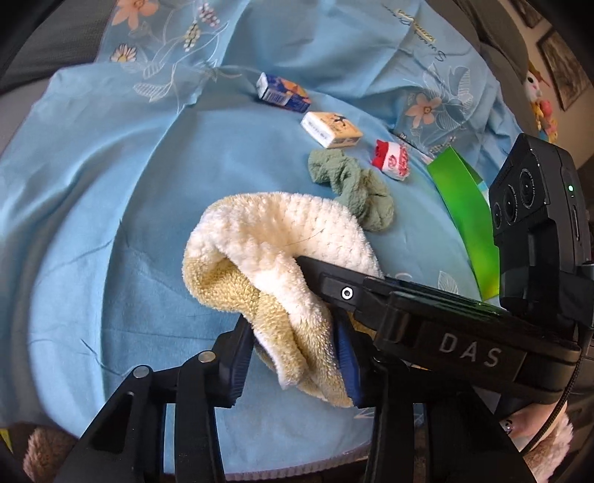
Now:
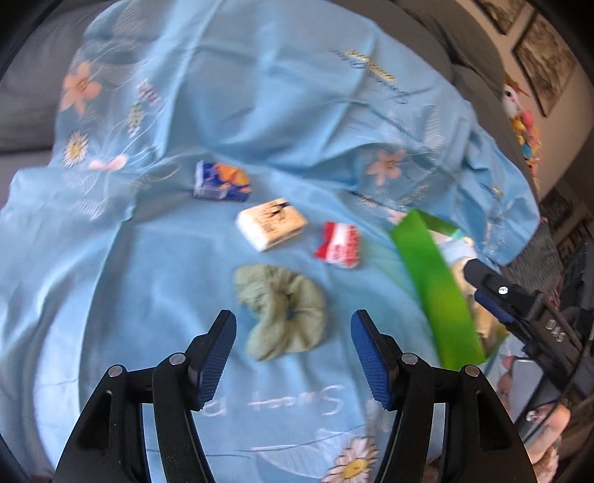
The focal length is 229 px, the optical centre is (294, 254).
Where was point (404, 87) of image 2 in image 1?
[441, 47]
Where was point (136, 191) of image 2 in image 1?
[205, 79]
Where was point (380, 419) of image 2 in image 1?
hidden
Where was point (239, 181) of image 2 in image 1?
[300, 93]
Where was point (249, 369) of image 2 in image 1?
hidden
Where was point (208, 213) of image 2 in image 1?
[272, 113]
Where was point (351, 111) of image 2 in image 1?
[398, 57]
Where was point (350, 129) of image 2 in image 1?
[396, 72]
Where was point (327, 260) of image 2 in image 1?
[383, 168]
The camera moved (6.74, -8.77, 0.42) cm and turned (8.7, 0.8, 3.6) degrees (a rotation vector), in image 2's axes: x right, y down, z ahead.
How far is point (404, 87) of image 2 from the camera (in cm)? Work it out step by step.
Match in image 1: (441, 47)
Lens distortion: too large to triangulate
Depth ≈ 30.0 cm
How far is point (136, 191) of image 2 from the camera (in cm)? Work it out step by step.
Match in image 1: (205, 79)
Lens distortion: too large to triangulate
Depth ≈ 21.1 cm
